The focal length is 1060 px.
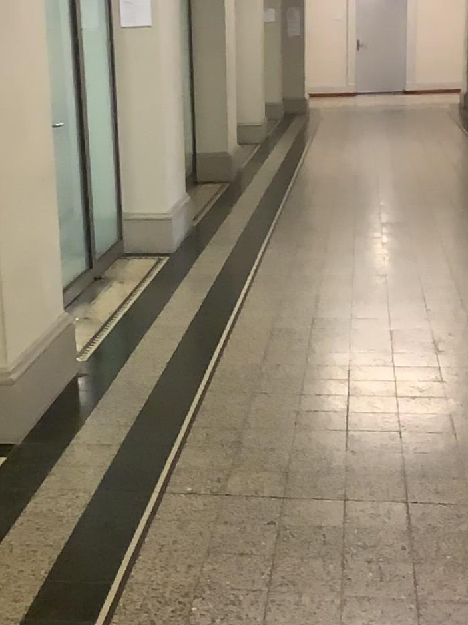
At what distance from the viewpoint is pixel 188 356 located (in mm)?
4940

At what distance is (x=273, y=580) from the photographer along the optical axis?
3.00 m

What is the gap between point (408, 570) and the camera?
303cm

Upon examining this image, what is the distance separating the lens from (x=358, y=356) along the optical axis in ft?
16.0

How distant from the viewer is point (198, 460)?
3.82 metres

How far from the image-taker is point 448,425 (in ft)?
13.4

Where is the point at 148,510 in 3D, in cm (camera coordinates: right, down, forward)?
(-28, 64, 343)

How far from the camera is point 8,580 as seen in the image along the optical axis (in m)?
3.02

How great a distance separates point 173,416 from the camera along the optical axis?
4.25m

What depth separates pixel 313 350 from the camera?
4.97 meters
